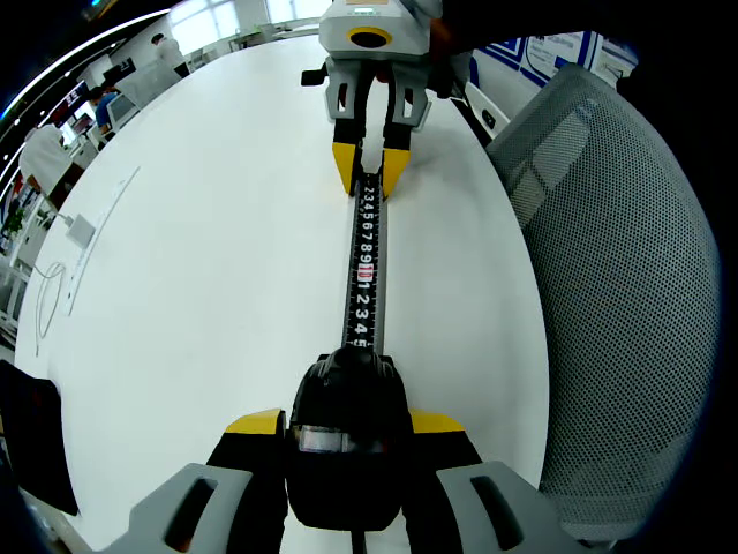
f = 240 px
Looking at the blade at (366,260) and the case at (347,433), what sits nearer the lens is the case.
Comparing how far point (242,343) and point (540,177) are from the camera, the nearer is point (242,343).
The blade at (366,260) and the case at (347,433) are 13.0cm apart.
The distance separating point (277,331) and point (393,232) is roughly 12.0cm.
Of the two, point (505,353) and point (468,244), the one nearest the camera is point (505,353).
